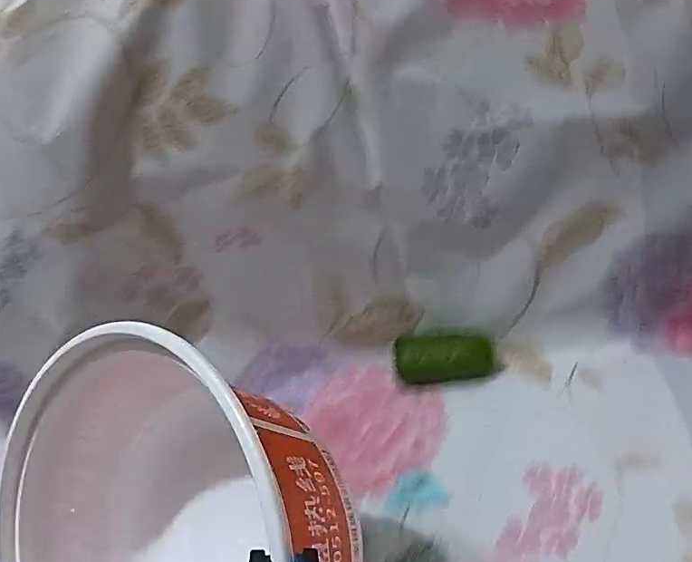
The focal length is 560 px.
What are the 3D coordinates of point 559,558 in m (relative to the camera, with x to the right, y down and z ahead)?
(0.096, 0.113, 0.207)

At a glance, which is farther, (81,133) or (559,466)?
(81,133)

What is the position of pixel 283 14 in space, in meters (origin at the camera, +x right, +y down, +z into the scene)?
(-0.027, -0.143, 0.269)

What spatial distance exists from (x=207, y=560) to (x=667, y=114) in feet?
0.988

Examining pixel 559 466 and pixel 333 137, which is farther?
pixel 333 137

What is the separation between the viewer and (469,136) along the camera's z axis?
0.282m

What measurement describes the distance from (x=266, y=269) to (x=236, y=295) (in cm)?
2.8

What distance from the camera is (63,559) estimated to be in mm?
171

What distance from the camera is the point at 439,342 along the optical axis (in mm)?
326

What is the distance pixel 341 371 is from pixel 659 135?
0.245 meters

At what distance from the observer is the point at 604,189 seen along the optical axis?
28.1cm

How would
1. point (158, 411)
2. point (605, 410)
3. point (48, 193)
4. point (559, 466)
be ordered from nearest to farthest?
1. point (158, 411)
2. point (559, 466)
3. point (605, 410)
4. point (48, 193)

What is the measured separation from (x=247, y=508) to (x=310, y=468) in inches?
2.21

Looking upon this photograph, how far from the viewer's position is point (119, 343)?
0.162 meters

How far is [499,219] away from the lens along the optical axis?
300 mm

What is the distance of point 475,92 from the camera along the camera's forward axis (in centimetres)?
27.2

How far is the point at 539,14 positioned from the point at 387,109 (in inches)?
3.80

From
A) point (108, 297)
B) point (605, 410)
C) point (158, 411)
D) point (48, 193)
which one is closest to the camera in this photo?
point (158, 411)

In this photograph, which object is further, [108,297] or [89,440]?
[108,297]

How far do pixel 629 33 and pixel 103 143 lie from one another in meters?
0.289

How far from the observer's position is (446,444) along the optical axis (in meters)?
0.285

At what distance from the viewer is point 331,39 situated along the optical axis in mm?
272

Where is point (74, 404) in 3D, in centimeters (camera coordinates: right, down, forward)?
(-9.6, 4.0, 17.7)
